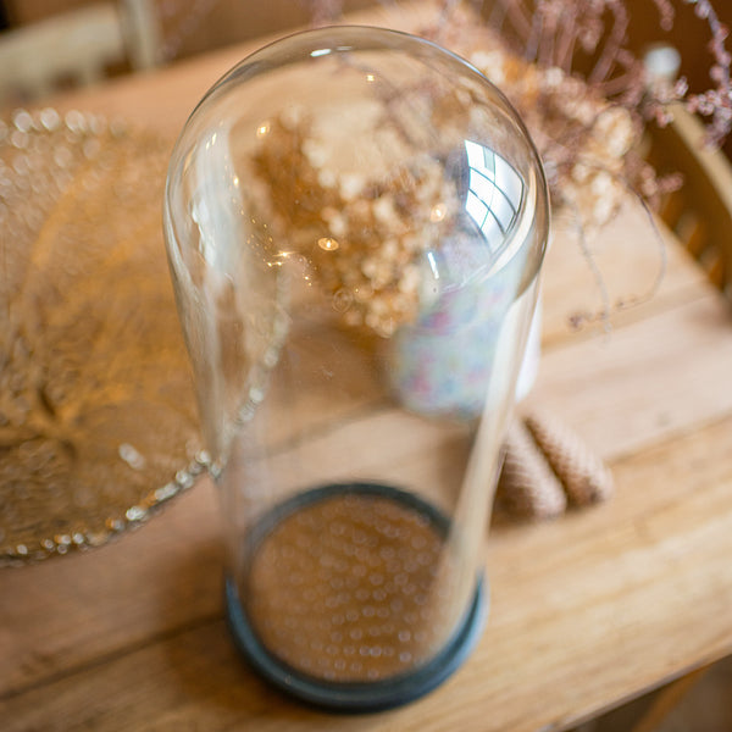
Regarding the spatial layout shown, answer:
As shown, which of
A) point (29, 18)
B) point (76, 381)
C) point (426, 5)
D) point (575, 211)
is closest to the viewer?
point (575, 211)

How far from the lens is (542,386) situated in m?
0.71

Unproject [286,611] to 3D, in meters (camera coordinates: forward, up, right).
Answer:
(0.57, -0.17, -0.05)

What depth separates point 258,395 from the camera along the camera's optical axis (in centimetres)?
53

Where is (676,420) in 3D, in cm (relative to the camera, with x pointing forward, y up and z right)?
(69, -4, 26)

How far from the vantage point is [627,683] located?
1.80 feet

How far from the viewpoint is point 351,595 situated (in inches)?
22.7

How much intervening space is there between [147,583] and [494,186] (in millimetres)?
388

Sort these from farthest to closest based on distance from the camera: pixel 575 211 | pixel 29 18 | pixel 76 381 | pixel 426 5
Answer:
pixel 29 18 > pixel 426 5 > pixel 76 381 > pixel 575 211

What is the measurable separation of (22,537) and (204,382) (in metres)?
0.14

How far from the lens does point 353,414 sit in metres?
0.65

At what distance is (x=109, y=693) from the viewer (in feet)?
1.79

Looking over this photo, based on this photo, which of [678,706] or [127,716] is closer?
[127,716]

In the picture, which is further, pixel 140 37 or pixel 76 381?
pixel 140 37

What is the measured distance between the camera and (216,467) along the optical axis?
0.54m

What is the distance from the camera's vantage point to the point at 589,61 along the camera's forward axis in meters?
1.43

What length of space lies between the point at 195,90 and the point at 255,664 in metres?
0.62

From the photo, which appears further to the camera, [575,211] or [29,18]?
[29,18]

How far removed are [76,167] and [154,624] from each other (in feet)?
1.28

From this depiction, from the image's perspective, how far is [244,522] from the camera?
1.98ft

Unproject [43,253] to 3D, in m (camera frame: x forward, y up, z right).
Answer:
(0.69, 0.09, -0.27)

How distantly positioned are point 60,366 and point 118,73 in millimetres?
1194

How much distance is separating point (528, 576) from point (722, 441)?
0.21 metres
